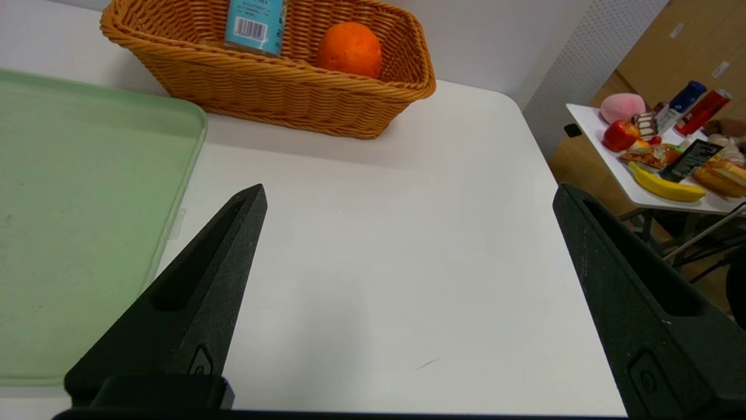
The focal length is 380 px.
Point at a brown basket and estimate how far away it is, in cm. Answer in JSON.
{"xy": [275, 91], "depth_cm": 36.0}
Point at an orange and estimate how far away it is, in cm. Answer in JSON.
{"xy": [348, 54], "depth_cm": 39.5}
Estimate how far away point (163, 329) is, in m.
0.073
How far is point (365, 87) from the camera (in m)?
0.343
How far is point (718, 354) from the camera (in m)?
0.070
